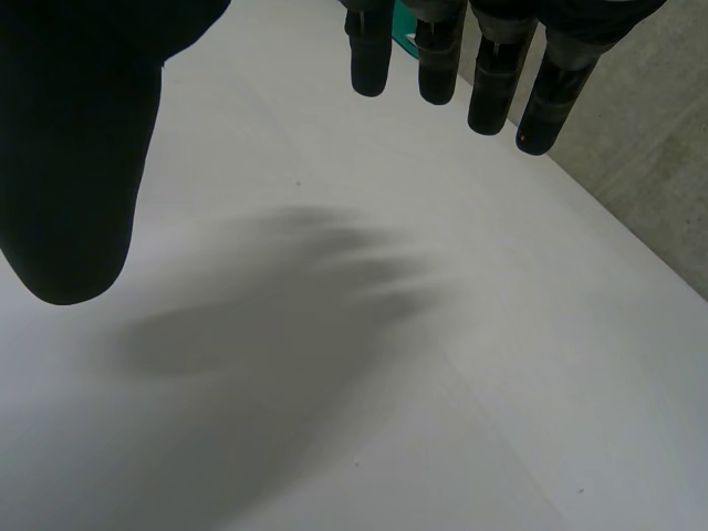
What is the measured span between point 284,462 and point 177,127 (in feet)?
0.573

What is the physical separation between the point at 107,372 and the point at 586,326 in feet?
0.989

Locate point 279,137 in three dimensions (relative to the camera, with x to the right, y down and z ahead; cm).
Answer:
(-4.4, -7.8, 27.3)

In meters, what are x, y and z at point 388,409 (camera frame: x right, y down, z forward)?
(0.015, 0.057, 0.169)

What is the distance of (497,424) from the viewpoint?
193 millimetres

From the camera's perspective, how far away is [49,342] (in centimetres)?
12.6

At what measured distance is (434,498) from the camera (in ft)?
0.498

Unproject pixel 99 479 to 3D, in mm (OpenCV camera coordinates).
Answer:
(-64, 56, 111)

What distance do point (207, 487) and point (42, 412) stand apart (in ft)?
0.158

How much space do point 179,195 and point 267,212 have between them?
41 millimetres

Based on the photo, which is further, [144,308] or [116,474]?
[144,308]

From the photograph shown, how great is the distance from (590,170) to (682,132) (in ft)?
0.386

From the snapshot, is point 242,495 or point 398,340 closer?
point 242,495

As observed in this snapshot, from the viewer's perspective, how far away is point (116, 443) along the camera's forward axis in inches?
4.63

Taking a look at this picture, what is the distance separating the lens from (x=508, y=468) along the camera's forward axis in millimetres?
179

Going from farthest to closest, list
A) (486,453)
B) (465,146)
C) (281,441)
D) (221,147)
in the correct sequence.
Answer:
(465,146), (221,147), (486,453), (281,441)

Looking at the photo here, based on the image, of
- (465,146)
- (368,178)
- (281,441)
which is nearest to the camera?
(281,441)

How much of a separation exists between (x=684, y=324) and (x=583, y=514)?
0.346 metres

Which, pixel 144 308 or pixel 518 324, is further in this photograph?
pixel 518 324

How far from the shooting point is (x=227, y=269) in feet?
0.581

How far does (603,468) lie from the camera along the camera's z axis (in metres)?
0.209

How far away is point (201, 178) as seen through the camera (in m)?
0.207

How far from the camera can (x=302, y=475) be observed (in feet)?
0.443
